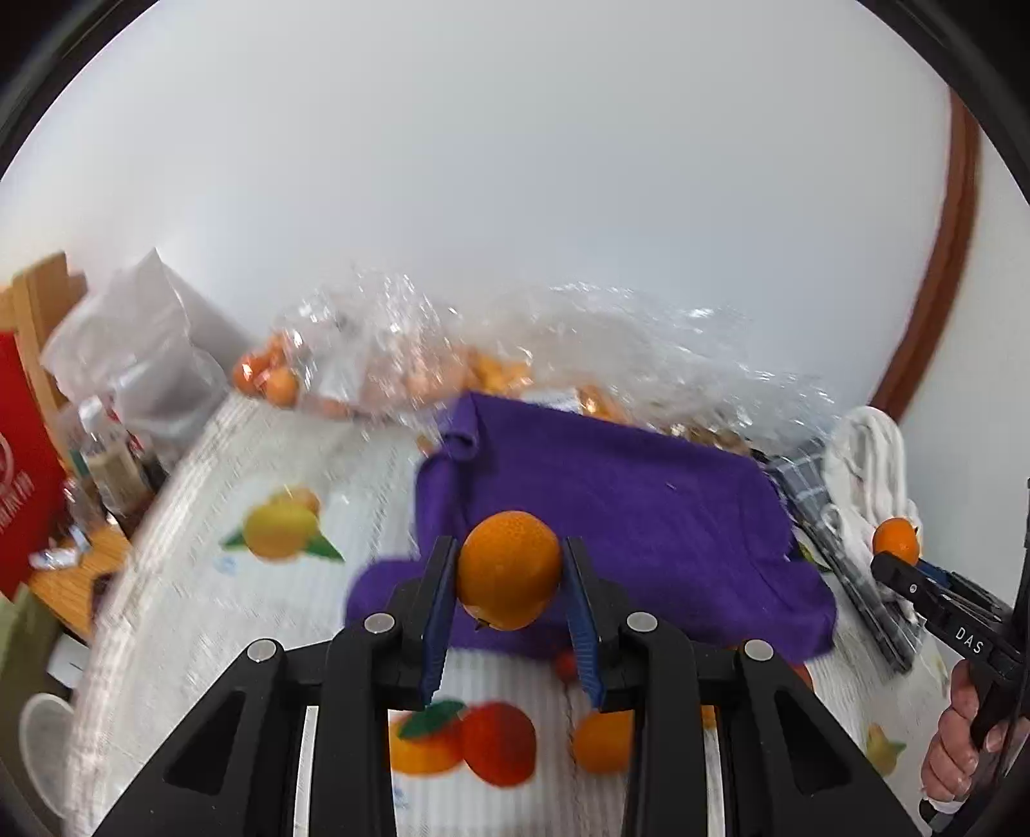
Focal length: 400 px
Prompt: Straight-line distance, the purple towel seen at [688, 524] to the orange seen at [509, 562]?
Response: about 27.8 centimetres

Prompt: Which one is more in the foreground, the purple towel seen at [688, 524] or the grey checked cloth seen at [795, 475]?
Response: the purple towel

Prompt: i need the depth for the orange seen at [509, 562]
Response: about 10.3 centimetres

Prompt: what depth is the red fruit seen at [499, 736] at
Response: about 17.0 centimetres

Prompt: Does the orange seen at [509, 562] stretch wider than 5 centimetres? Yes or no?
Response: no

